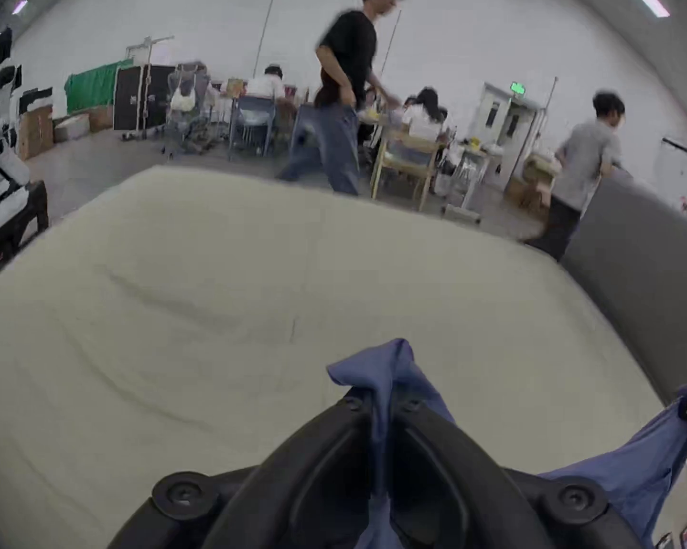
[INFO] estimated depth of the spot at pixel <531, 215> (cm): 423
[INFO] 3D distance between the spot at pixel <596, 363> and the spot at pixel <186, 188> (cm): 143
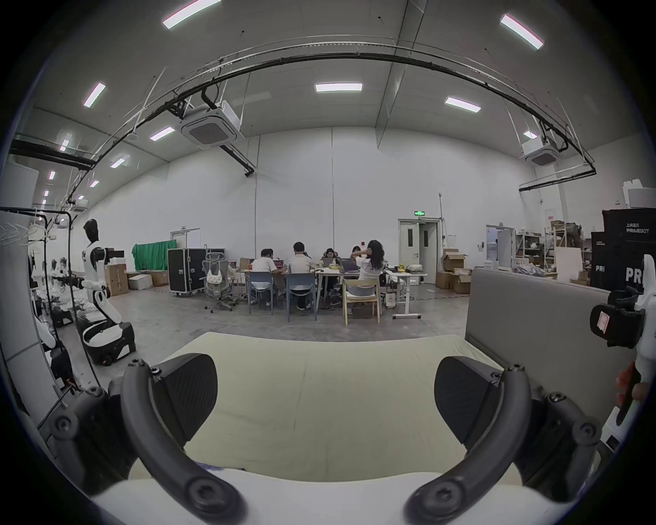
[INFO] estimated depth of the spot at pixel <215, 172> (cm): 594
[INFO] 3D distance between the spot at pixel <275, 294> and the spot at pixel <309, 352> (cm): 295
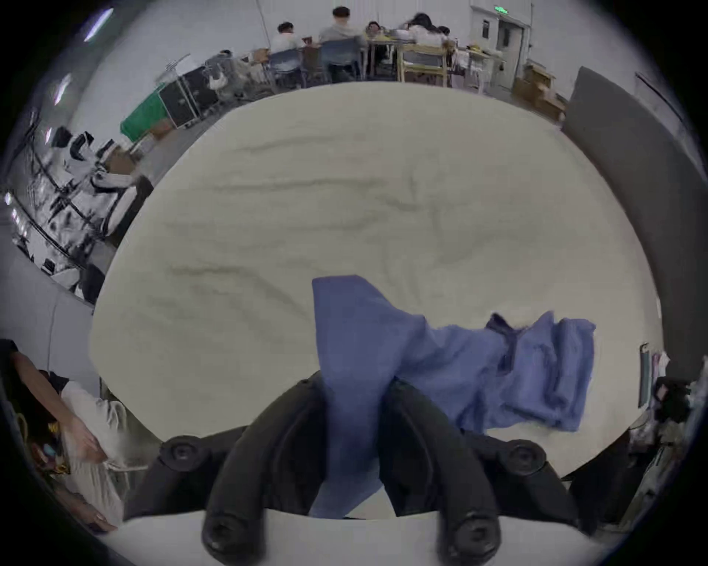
[INFO] estimated depth of the spot at pixel <181, 370> (cm): 25
[INFO] 3D distance between the spot at pixel <181, 370> and the spot at pixel <351, 252> (cm): 34
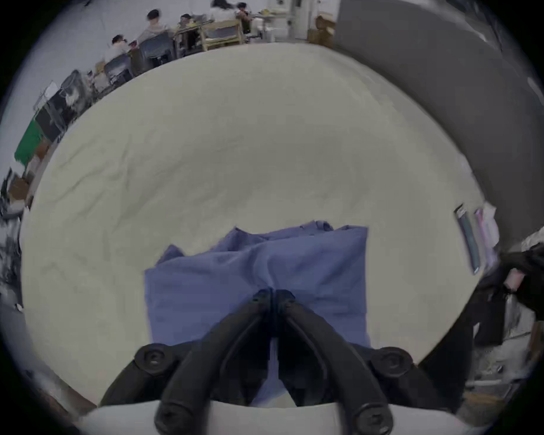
[INFO] estimated depth of the spot at pixel <401, 135> (cm): 29
[INFO] 3D distance between the spot at pixel <384, 186> and the spot at pixel <407, 309> (cm): 19
